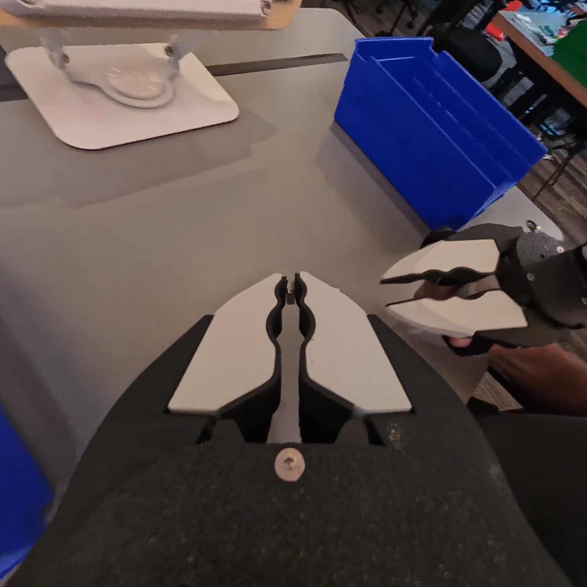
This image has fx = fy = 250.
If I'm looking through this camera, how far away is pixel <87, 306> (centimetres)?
21.5 centimetres

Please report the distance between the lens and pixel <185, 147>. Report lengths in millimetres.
312 millimetres

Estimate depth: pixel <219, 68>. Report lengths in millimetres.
393 millimetres

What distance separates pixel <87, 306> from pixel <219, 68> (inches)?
16.4 inches

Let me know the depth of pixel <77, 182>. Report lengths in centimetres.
25.4 centimetres

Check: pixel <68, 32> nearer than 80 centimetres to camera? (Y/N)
Y

